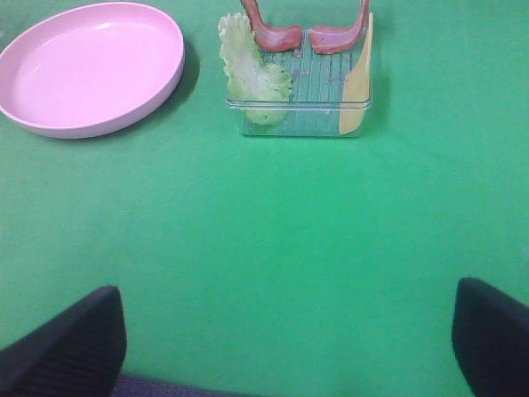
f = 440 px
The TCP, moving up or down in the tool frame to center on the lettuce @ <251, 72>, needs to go 3 cm up.
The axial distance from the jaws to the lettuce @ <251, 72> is 37 cm.
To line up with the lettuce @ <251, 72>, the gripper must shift left.
